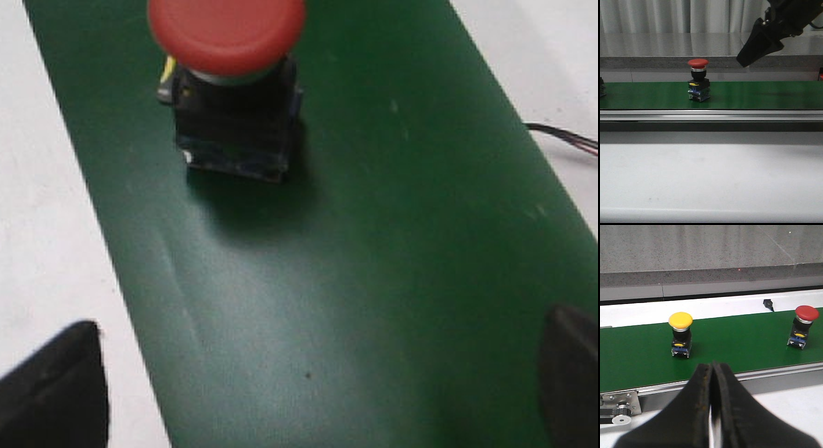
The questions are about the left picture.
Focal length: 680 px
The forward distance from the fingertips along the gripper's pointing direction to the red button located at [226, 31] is 6cm.
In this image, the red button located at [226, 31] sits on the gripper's left.
